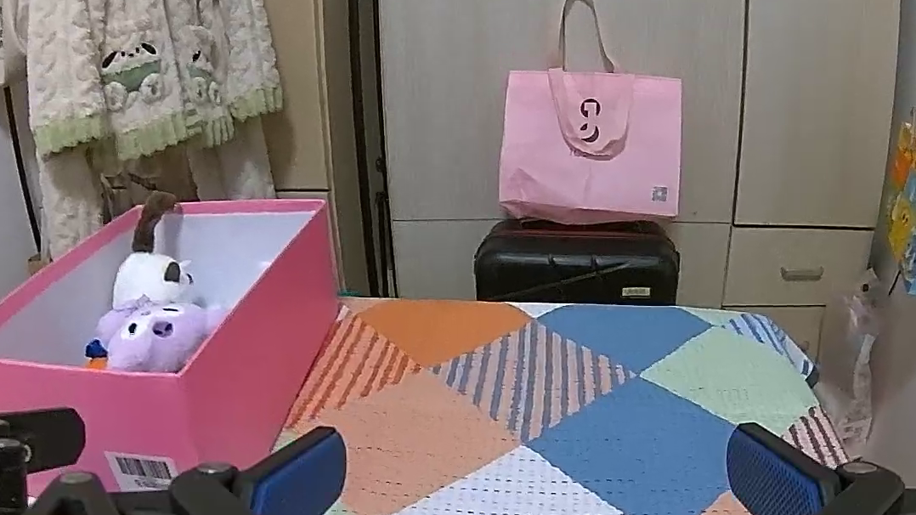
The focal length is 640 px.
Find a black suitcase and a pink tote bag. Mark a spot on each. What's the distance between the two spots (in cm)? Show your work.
Black suitcase: pixel (525, 261), depth ≈ 107.1 cm
Pink tote bag: pixel (591, 142), depth ≈ 107.7 cm
Difference in the image plane ≈ 23.7 cm
Depth difference = 107.7 − 107.1 = 0.6 cm
Distance = √(difference in the image plane² + depth difference²) = √(23.7² + 0.6²) = 23.7 cm
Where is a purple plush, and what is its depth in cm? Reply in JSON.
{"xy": [143, 338], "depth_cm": 34.9}
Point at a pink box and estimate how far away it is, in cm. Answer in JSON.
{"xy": [279, 261], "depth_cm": 40.7}
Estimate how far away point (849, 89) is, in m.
1.123
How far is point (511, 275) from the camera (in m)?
1.082
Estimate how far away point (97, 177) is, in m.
0.906
